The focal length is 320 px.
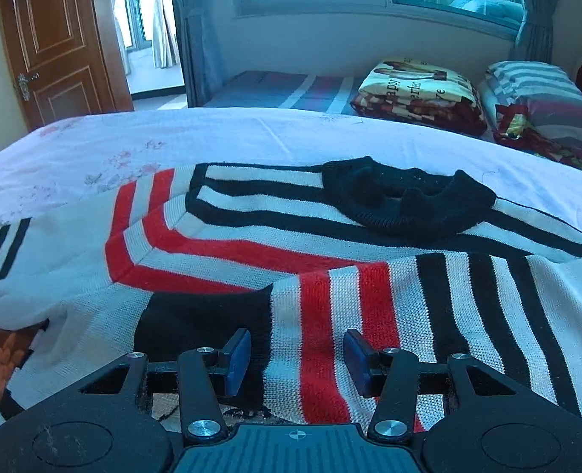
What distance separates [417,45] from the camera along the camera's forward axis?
141.8cm

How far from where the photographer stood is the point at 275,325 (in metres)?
0.164

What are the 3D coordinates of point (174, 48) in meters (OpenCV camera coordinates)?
(-1.419, -2.307, 3.195)

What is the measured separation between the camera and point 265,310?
0.558ft

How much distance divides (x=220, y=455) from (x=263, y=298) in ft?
0.426

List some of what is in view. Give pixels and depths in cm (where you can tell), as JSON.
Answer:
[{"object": "striped pillow", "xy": [554, 102]}, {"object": "wooden door", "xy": [56, 43]}, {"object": "black collar", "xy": [405, 200], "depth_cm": 24.8}]

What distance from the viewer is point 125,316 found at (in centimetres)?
18.0

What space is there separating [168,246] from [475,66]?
6.079ft

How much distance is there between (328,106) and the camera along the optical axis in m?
1.232

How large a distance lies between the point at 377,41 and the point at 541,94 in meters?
0.937

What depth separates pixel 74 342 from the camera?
0.163m

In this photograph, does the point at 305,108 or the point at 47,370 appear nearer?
the point at 47,370

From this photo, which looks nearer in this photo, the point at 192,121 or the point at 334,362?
the point at 334,362

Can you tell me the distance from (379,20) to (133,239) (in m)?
1.780

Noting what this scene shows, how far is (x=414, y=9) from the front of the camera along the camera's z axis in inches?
52.02

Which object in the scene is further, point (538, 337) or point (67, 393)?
point (538, 337)

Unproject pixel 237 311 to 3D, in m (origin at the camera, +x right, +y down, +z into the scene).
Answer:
(-0.030, 0.041, 0.171)

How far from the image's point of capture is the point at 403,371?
77 millimetres
